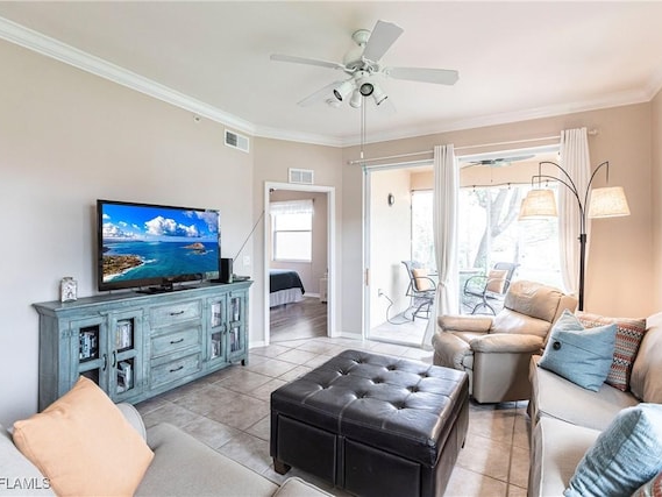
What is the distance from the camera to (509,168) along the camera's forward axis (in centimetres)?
569

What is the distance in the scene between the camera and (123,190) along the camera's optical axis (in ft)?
10.2

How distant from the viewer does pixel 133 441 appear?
1311mm

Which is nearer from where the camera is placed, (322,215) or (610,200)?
(610,200)

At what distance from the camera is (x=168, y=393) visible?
3.11 metres

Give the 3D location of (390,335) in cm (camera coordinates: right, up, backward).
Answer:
(91, -132, -498)

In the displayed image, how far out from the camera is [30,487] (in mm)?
886

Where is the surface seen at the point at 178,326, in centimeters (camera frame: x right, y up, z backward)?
(-140, -72, -311)

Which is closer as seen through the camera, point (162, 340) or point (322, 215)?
point (162, 340)

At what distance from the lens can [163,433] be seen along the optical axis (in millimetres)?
1579

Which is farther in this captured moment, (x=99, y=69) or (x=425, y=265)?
(x=425, y=265)

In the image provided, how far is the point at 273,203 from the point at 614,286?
7.12 m

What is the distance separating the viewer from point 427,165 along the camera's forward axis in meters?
4.50

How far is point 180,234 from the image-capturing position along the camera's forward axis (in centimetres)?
329

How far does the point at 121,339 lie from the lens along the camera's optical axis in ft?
8.91

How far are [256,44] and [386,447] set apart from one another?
2839 millimetres

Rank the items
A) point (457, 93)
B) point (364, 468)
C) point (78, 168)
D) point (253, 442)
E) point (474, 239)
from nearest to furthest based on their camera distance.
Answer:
1. point (364, 468)
2. point (253, 442)
3. point (78, 168)
4. point (457, 93)
5. point (474, 239)

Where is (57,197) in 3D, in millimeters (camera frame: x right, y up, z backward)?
(-2138, 402, -2670)

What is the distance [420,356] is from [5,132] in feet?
14.2

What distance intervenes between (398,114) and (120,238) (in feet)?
10.4

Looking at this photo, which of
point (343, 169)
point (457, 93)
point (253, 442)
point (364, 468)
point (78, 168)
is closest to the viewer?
point (364, 468)

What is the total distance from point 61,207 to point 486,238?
5.77 meters

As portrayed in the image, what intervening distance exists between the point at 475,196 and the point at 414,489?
5.37 metres
